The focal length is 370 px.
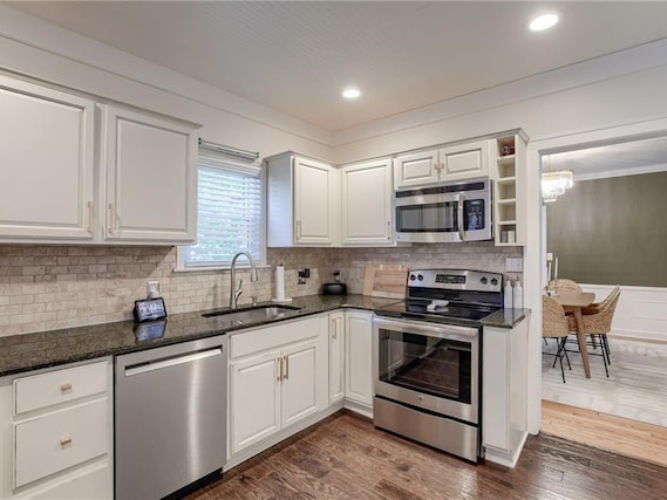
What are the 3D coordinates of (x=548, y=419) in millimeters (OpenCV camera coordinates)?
(1759, 1398, 3076)

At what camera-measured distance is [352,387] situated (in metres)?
3.07

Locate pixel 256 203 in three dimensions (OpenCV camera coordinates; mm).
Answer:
(-705, -425, 3282)

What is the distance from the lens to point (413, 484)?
2.20 m

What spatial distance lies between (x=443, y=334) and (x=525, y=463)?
959 mm

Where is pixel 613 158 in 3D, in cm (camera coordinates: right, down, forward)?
(383, -125, 516)

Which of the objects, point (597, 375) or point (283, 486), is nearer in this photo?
point (283, 486)

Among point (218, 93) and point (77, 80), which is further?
point (218, 93)

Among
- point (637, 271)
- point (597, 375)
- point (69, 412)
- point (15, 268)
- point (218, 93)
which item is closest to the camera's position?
point (69, 412)

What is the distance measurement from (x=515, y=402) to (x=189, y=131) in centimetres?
280

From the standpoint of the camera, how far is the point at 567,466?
2401 millimetres

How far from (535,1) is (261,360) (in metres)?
2.57

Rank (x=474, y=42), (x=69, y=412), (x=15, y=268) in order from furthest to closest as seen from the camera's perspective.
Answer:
(x=474, y=42) > (x=15, y=268) > (x=69, y=412)

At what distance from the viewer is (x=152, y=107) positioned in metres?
2.51

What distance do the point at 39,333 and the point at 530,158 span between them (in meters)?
3.45

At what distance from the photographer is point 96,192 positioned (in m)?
1.95

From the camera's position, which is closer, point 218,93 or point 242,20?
point 242,20

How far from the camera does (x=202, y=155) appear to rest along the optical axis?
283 centimetres

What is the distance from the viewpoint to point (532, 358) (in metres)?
2.83

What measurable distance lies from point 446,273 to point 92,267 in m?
2.68

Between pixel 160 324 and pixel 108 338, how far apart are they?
0.41 metres

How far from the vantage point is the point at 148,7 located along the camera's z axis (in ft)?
6.30

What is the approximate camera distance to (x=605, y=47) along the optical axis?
241 cm
